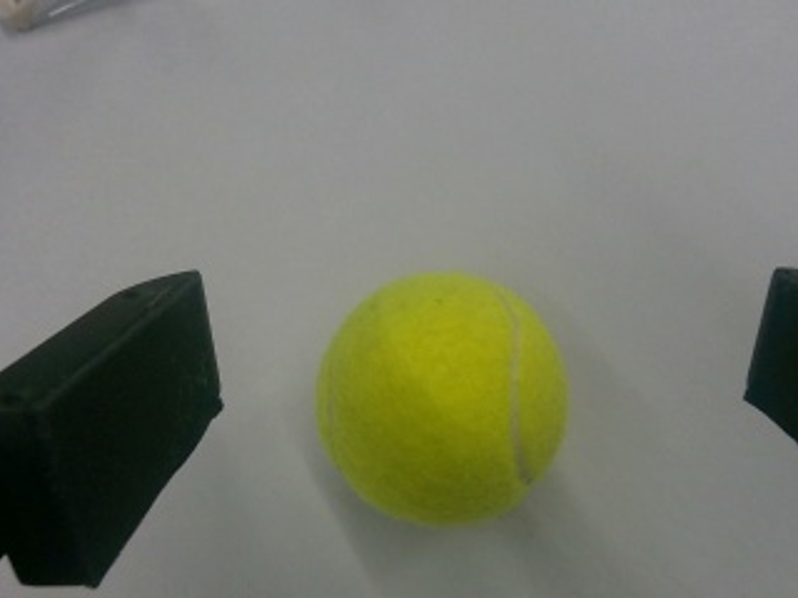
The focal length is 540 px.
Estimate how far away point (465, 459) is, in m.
0.12
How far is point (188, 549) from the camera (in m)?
0.16
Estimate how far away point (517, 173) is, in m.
0.23
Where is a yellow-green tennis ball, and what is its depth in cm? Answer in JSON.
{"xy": [442, 392], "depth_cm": 11.7}
